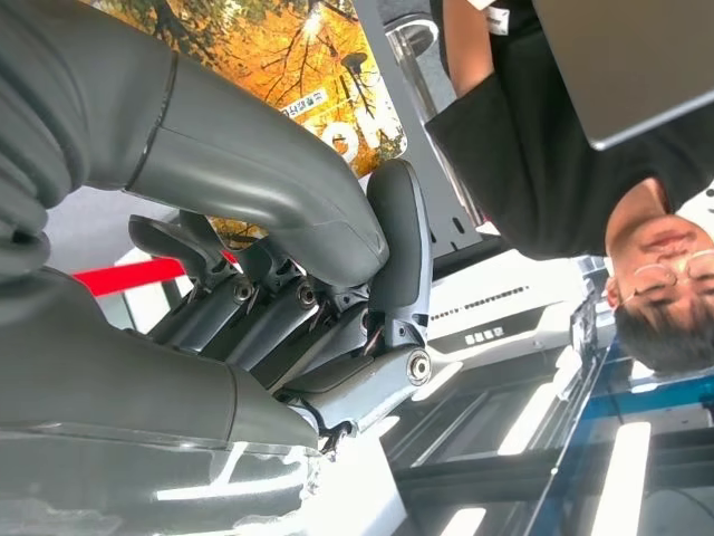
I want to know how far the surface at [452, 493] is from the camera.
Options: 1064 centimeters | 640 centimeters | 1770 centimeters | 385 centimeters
385 centimeters

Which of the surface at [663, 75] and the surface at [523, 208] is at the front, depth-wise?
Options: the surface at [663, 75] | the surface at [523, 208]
the surface at [663, 75]

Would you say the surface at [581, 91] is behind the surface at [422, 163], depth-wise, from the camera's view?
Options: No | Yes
No

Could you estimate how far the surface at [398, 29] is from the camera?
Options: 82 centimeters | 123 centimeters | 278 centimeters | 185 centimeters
185 centimeters

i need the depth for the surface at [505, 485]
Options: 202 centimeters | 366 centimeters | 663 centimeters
366 centimeters

